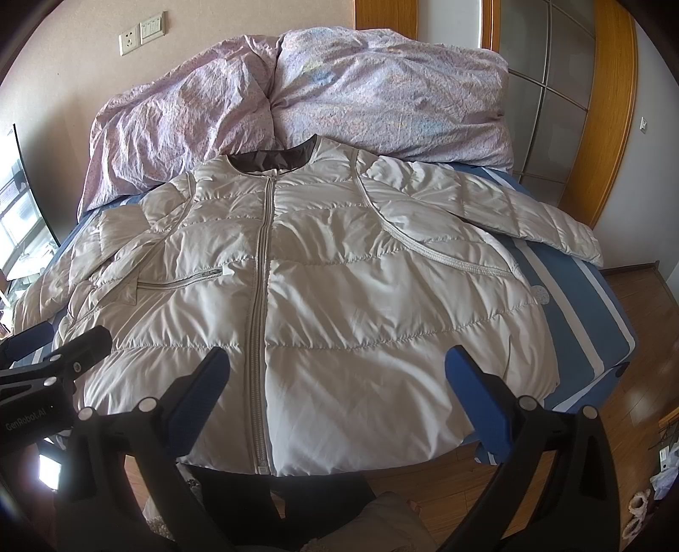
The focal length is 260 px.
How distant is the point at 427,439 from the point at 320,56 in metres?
0.63

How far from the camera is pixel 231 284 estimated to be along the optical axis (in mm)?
231

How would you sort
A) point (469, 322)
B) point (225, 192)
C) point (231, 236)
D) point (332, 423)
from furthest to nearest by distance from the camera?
point (225, 192)
point (231, 236)
point (469, 322)
point (332, 423)

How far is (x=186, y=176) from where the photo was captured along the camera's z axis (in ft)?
1.44

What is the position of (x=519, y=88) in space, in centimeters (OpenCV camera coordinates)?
(79.3, -82.8, 69.9)

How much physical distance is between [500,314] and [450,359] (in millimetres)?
139

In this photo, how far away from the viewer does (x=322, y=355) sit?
189mm

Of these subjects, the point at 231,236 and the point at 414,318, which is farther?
the point at 231,236

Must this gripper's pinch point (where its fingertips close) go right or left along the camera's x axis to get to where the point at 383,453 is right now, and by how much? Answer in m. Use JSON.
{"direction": "right", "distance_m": 0.028}

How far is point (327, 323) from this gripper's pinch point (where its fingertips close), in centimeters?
7.8

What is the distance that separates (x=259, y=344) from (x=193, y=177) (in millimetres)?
426

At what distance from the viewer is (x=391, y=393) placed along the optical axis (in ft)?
0.54

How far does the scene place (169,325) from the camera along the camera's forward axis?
0.20m

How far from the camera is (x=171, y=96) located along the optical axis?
0.40 m

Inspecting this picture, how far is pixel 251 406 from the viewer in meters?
0.16

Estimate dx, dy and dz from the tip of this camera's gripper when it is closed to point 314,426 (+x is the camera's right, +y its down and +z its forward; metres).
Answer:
(-0.016, 0.059, 0.018)

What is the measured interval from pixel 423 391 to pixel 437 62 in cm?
63.5

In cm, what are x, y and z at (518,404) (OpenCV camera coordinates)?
(5.8, 4.1, 6.1)

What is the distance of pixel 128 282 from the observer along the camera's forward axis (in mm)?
238

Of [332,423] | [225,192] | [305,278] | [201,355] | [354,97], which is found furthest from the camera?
[354,97]

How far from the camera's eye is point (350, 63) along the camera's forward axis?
16.11 inches

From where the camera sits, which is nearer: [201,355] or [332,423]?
[332,423]

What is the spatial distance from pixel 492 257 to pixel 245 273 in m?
0.26

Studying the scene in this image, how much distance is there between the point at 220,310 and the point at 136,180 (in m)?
0.53

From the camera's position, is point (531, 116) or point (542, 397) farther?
point (531, 116)

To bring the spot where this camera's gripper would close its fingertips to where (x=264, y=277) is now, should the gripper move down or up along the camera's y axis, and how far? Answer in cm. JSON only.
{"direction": "up", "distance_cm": 3.6}

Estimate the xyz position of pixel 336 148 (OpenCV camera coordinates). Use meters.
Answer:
(-0.004, -0.246, 0.459)
